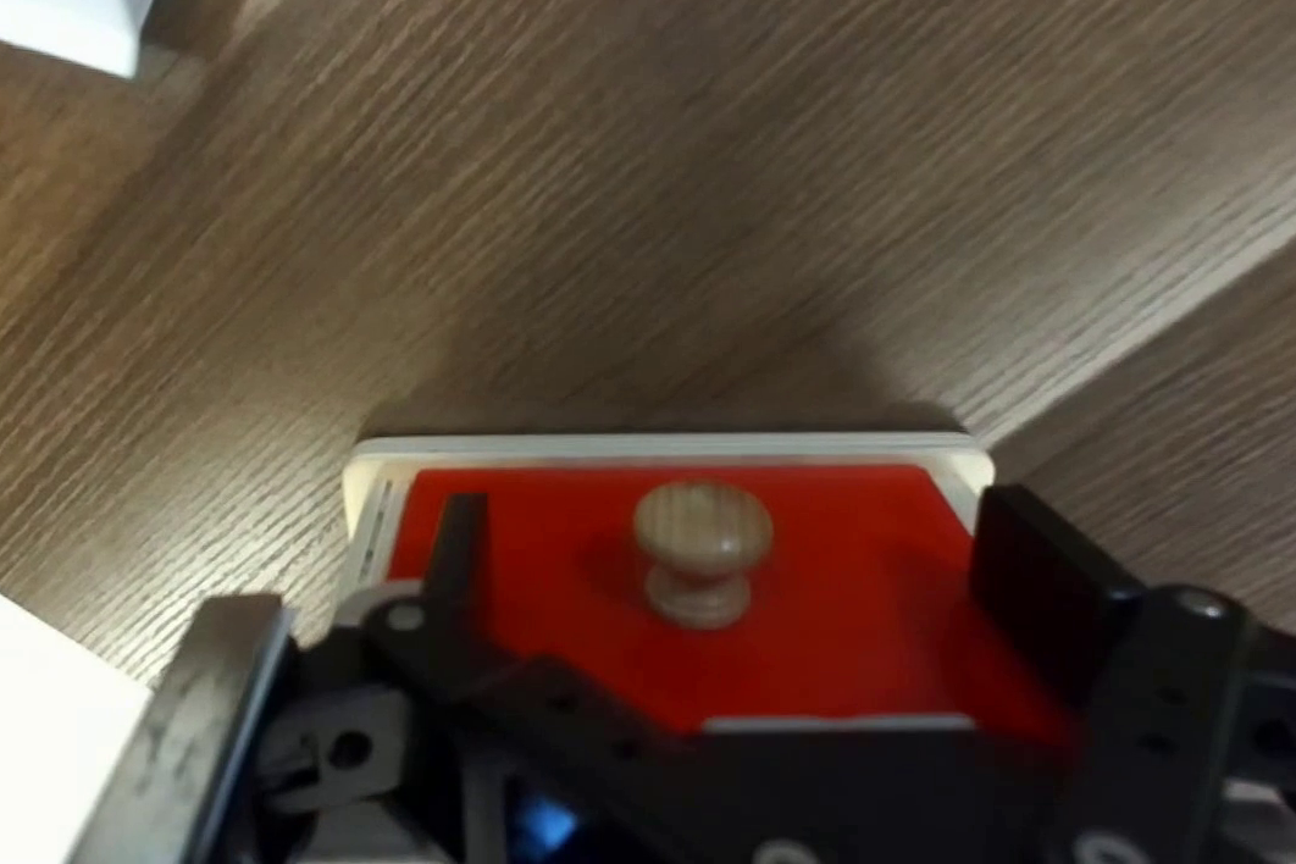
Measure the width of the round wooden knob at pixel <701, 520> from the image. (in centimetres)
2.1
From the camera, how far is the round wooden knob at pixel <701, 520>, in centimetres?
15.4
